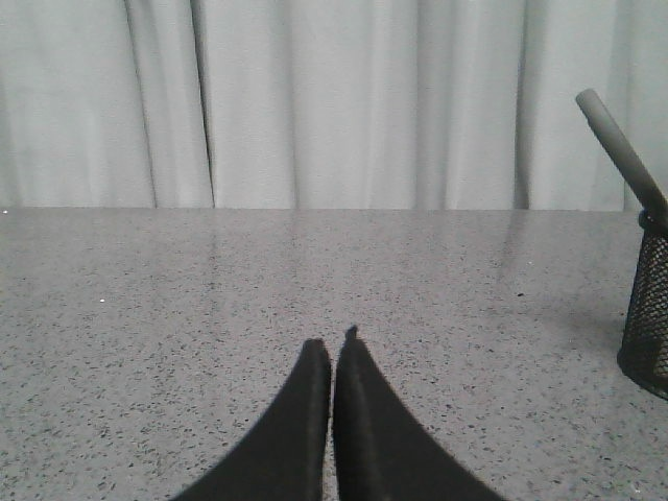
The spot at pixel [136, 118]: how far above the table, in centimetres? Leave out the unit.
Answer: 10.8
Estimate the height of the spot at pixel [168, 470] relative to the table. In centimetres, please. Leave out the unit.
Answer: 0.0
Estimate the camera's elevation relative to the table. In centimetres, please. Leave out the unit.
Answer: 17.6
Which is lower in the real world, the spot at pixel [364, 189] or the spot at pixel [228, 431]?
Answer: spot at pixel [228, 431]
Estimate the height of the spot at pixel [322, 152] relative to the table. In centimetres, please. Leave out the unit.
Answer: 6.7
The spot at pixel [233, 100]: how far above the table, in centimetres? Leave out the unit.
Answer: 13.2
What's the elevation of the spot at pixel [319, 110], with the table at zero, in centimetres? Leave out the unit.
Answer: 12.0
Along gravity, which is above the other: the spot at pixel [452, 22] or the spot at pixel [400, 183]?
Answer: spot at pixel [452, 22]
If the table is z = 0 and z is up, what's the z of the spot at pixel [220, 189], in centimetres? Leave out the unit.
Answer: 2.4
